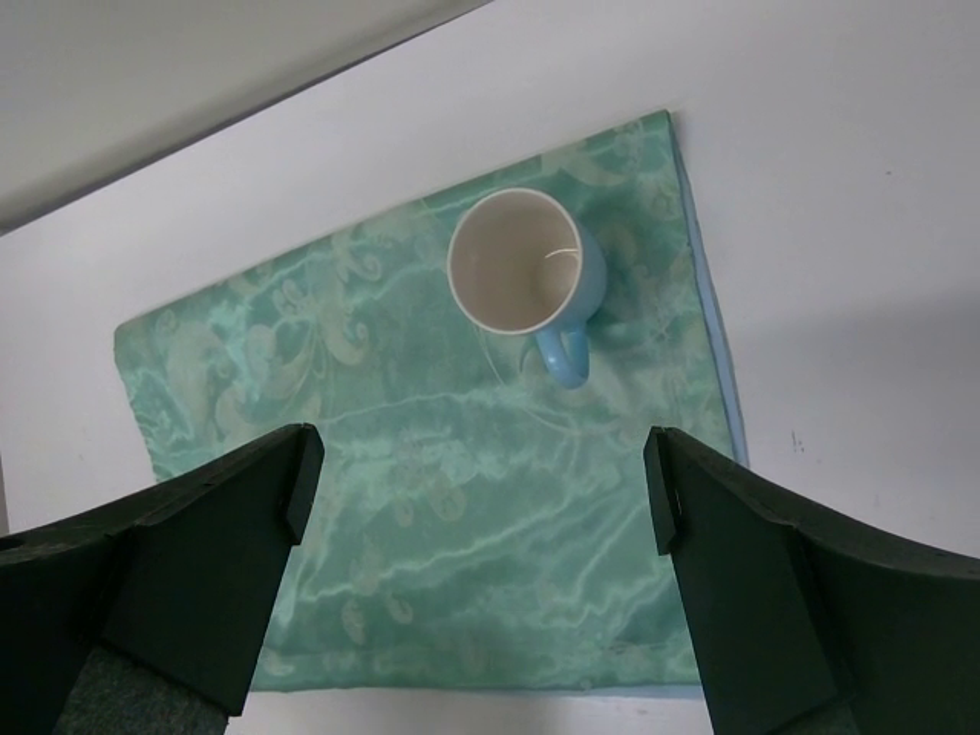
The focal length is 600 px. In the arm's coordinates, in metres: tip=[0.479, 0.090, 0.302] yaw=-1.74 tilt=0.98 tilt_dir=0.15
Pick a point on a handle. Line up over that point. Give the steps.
Handle: pixel (567, 366)
Where the gripper would land: (674, 407)
Gap right in the picture ≈ -0.044 m
Gap up in the picture ≈ 0.025 m
Picture right, in the arm's axes = (cos(yaw), sin(yaw)) = (cos(-1.74), sin(-1.74)) = (-0.168, -0.986)
Picture up, in the arm's axes = (-sin(yaw), cos(yaw)) = (0.986, -0.168)
Move = gap right · picture right + gap up · picture up = -0.044 · (-0.168, -0.986) + 0.025 · (0.986, -0.168) = (0.032, 0.039) m
Goal = tip + move = (0.479, 0.090) + (0.032, 0.039) = (0.511, 0.129) m
Distance to move = √(0.032² + 0.039²) = 0.050 m
Lined up to begin with (within 0.02 m)? 0.050 ≥ 0.02, so no
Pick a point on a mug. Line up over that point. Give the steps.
Mug: pixel (525, 267)
Where the gripper would land: (674, 407)
Gap right in the picture ≈ -0.096 m
Gap up in the picture ≈ 0.098 m
Picture right, in the arm's axes = (cos(yaw), sin(yaw)) = (cos(-1.74), sin(-1.74)) = (-0.168, -0.986)
Picture up, in the arm's axes = (-sin(yaw), cos(yaw)) = (0.986, -0.168)
Move = gap right · picture right + gap up · picture up = -0.096 · (-0.168, -0.986) + 0.098 · (0.986, -0.168) = (0.113, 0.078) m
Goal = tip + move = (0.479, 0.090) + (0.113, 0.078) = (0.592, 0.168) m
Distance to move = √(0.113² + 0.078²) = 0.137 m
Lined up to begin with (within 0.02 m)? 0.137 ≥ 0.02, so no
